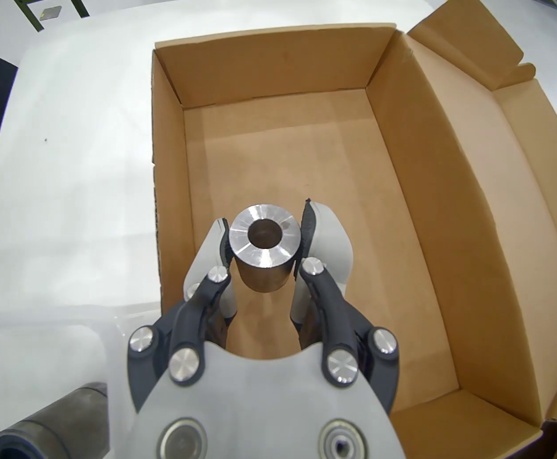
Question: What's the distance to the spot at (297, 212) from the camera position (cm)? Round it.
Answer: 19 cm

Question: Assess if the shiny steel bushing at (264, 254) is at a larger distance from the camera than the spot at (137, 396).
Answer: Yes

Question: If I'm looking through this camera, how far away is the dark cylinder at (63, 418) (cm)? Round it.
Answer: 11 cm

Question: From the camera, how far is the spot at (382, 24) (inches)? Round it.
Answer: 6 in

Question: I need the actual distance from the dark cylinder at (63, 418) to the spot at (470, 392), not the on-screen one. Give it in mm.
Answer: 288 mm

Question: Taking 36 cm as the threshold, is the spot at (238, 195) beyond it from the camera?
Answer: No

